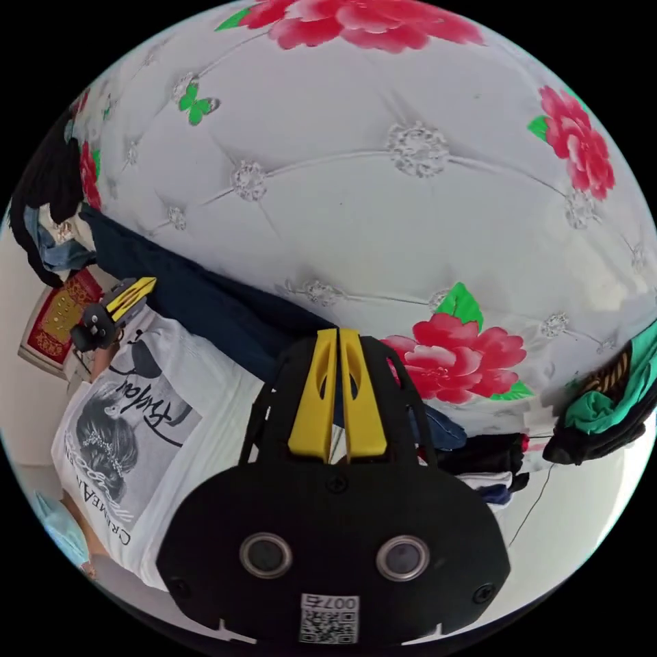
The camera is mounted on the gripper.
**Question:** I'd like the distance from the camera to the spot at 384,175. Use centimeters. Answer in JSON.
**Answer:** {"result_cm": 10.2}

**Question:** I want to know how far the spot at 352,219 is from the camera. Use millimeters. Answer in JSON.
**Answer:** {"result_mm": 135}

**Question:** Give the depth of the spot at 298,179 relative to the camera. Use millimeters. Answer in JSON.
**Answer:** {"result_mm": 122}

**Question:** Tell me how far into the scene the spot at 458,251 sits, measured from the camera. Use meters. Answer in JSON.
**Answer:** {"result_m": 0.120}

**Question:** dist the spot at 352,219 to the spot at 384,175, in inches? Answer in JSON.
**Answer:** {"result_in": 1.7}

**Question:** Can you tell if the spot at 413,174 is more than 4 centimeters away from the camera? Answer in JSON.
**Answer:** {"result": true}

